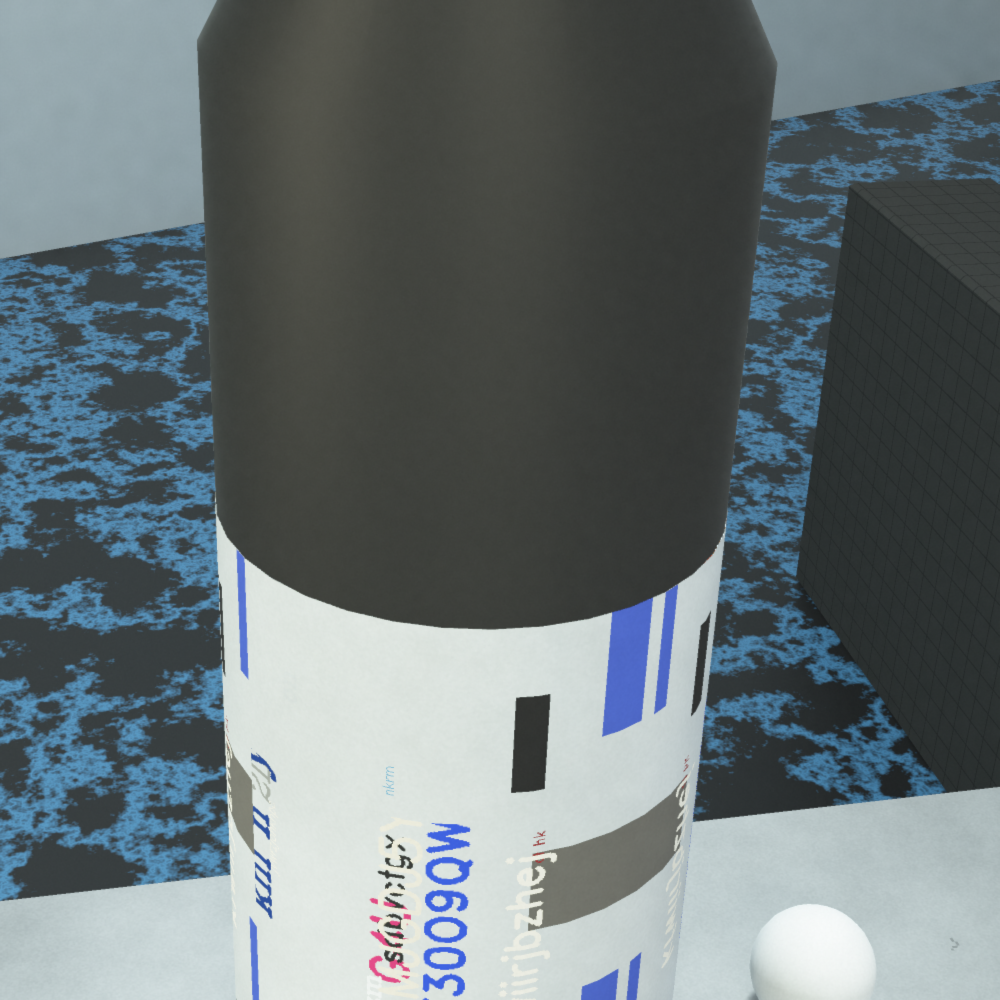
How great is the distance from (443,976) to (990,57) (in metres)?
4.12

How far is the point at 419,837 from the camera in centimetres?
29.5

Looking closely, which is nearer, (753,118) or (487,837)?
(753,118)

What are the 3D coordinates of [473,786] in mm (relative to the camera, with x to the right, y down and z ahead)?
(-4, 46, 289)

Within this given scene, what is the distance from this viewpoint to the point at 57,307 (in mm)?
2792

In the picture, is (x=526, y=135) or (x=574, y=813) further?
(x=574, y=813)

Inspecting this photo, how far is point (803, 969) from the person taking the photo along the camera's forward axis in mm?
402

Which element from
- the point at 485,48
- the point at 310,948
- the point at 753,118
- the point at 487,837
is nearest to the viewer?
the point at 485,48

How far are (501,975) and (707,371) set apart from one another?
4.38 inches

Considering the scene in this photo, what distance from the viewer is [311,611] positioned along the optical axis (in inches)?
11.11

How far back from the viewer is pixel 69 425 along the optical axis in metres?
2.44

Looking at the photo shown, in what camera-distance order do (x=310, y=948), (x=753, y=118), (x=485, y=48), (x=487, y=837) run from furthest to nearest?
(x=310, y=948)
(x=487, y=837)
(x=753, y=118)
(x=485, y=48)

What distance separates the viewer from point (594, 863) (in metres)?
0.30

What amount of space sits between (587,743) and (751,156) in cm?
9.6

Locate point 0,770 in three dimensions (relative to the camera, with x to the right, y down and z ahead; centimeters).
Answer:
(-48.9, 26.5, 177.6)

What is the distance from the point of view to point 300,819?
30.4cm

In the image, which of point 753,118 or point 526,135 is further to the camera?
point 753,118

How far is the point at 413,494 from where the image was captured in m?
0.27

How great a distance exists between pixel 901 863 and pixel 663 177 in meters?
0.27

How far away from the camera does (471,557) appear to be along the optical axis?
10.60 inches

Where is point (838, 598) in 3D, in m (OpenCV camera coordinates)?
(0.380, 0.110, 2.032)

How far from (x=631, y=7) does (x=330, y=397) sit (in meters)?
0.07
